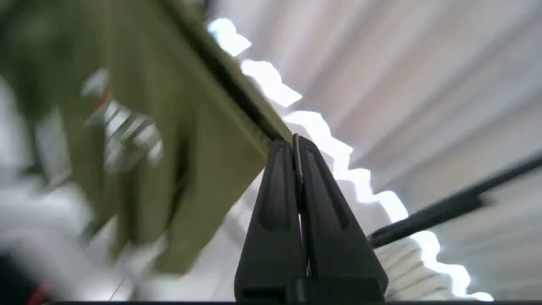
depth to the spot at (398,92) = 113 centimetres
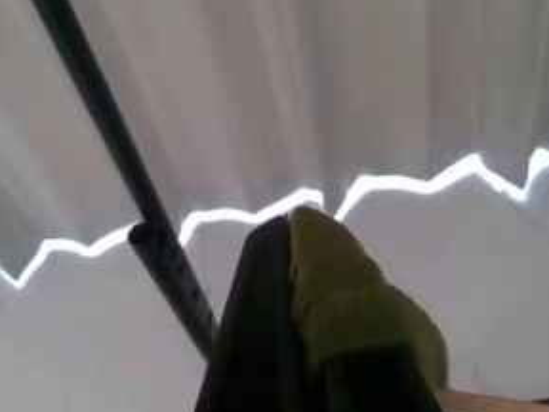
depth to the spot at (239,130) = 134 centimetres
